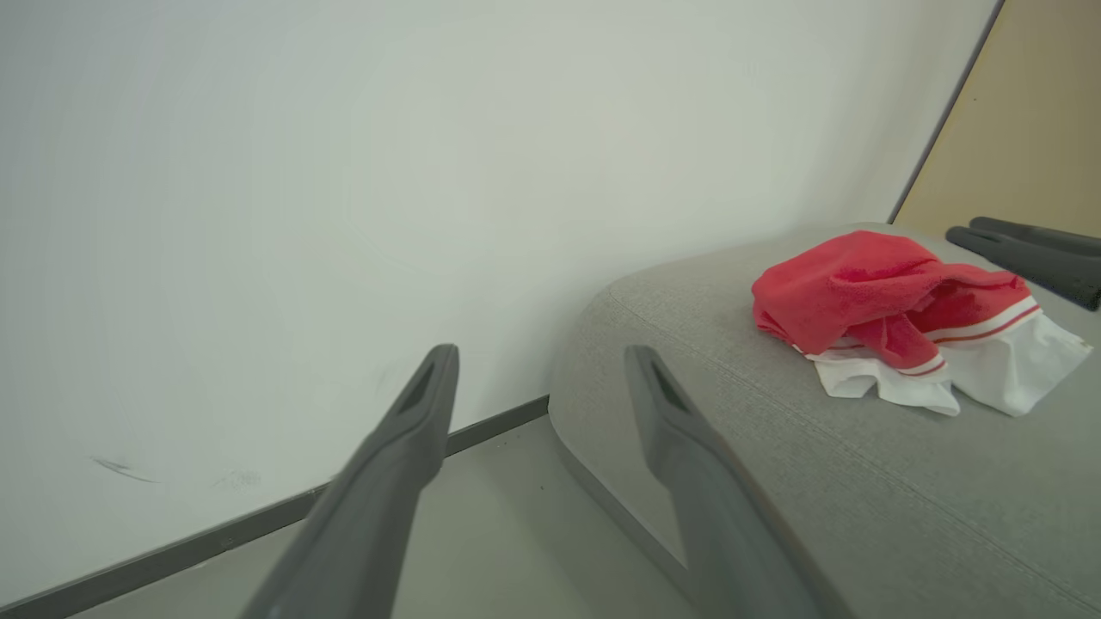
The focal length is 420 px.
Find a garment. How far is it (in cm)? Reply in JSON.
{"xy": [907, 323], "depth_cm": 32.2}
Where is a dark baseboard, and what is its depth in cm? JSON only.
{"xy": [169, 560], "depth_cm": 44.5}
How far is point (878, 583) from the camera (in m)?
0.296
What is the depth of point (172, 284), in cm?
34.4
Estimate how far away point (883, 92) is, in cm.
90.0
